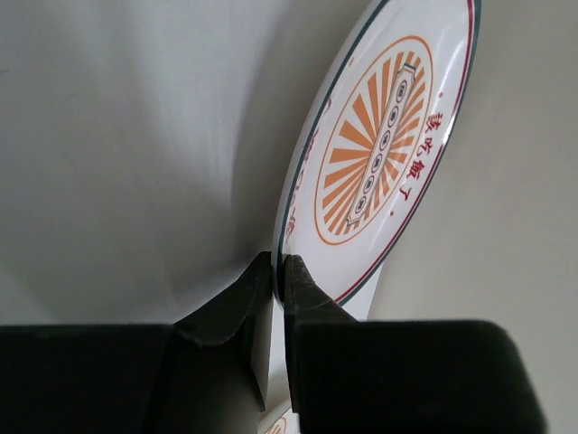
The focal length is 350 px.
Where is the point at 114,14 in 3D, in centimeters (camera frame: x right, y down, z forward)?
(-3.4, -4.0, 6.7)

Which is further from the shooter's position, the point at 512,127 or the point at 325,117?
the point at 512,127

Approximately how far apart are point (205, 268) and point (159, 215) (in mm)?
31

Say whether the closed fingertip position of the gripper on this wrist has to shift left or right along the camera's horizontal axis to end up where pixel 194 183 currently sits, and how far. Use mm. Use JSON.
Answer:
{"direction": "left", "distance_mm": 22}

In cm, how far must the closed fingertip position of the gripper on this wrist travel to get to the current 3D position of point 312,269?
3.3

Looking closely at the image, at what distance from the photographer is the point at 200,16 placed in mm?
81

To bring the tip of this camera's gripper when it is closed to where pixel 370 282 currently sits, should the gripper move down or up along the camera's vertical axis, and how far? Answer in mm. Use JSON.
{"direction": "down", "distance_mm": 41}

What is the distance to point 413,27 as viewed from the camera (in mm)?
149

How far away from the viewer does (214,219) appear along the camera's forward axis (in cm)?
11.3

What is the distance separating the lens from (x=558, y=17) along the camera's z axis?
0.19 m

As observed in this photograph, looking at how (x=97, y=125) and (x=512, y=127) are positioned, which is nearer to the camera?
(x=97, y=125)

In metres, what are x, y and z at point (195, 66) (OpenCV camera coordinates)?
(-0.023, -0.038, 0.085)

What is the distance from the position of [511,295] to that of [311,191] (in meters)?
0.22

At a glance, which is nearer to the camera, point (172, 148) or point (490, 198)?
point (172, 148)

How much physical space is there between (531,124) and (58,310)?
0.25 metres

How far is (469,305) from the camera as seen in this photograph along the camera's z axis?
30.3 cm

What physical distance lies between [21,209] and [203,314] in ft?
0.14

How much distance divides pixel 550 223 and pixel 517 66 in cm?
10.6

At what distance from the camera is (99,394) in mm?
30

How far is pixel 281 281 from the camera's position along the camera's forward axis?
13.7 cm

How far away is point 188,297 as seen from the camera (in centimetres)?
12.1

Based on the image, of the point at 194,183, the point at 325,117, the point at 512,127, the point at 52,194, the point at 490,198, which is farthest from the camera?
the point at 490,198

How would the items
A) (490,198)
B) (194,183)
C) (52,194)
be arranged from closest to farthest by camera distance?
(52,194)
(194,183)
(490,198)

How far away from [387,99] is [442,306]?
23.1cm

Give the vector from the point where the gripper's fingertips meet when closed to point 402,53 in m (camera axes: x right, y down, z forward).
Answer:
(0.054, -0.089, 0.002)

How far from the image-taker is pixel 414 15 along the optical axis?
146mm

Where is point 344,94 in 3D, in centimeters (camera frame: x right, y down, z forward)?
(2.0, -4.8, 13.3)
